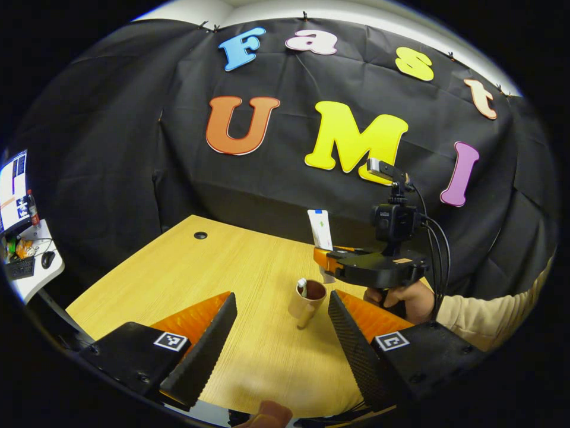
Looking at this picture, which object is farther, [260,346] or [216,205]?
[216,205]

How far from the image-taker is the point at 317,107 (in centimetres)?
58.7

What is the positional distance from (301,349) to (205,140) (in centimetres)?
84.9

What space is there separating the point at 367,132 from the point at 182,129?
72.1cm

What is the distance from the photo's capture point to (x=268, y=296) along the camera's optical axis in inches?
18.48

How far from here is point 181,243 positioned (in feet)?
1.960

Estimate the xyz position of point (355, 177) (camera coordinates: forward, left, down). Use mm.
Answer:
(638, -252, -150)

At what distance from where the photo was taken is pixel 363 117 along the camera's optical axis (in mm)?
564

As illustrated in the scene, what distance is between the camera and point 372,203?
64.8 cm

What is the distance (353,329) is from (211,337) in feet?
0.275

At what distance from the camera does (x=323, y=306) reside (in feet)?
1.549

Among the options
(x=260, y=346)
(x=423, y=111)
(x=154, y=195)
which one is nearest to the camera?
(x=260, y=346)

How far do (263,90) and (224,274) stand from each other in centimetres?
76.1

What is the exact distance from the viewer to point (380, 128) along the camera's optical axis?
0.558 meters

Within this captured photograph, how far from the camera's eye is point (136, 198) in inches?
24.26

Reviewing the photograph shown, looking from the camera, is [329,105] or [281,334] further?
[329,105]

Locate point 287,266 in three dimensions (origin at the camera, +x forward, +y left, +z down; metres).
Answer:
(0.612, -0.007, 0.197)

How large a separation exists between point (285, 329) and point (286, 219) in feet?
1.535

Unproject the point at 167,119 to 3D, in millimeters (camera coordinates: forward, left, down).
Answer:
(585, 489, -447)

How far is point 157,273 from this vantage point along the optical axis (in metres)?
0.434

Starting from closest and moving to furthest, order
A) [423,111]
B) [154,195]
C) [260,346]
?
[260,346]
[423,111]
[154,195]

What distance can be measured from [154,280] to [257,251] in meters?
0.373

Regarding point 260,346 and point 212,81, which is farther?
point 212,81
